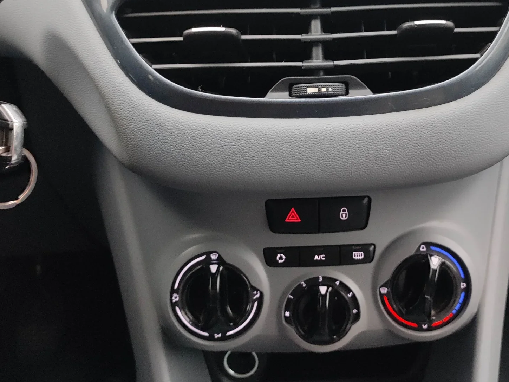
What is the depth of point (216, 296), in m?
0.385
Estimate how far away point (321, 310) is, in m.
0.387
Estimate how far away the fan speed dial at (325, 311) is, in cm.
39.8
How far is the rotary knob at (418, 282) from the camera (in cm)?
39.9
